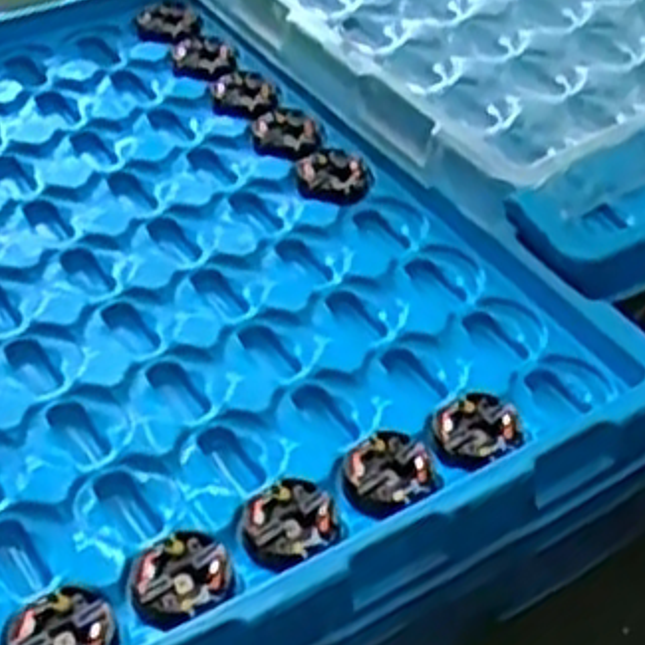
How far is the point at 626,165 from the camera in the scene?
51.3 centimetres

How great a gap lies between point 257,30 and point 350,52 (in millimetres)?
72

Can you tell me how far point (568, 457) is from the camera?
428mm

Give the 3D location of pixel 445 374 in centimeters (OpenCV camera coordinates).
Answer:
(4.6, 1.9, 47.2)

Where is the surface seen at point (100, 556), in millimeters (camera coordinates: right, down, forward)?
(-70, 73, 400)

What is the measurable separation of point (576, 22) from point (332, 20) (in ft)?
0.383

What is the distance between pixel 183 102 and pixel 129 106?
26 millimetres

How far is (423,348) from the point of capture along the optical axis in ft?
1.588

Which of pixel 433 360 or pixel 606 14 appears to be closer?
pixel 433 360

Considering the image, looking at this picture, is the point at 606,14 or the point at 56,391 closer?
the point at 56,391

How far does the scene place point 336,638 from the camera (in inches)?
15.67

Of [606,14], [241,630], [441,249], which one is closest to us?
[241,630]

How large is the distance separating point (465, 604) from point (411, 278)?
13.9cm

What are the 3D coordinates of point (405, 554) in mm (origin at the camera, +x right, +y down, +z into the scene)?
(26, 73, 402)

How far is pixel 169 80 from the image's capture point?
23.98 inches

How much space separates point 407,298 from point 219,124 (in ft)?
0.465

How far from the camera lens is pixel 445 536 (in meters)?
0.407

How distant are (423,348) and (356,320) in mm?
29

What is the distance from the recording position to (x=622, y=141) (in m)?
0.515

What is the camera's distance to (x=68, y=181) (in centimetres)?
54.9

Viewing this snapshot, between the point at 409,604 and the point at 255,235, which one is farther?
the point at 255,235

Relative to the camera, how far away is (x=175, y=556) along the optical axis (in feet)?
1.307

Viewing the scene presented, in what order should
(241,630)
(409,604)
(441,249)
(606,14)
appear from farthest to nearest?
(606,14), (441,249), (409,604), (241,630)
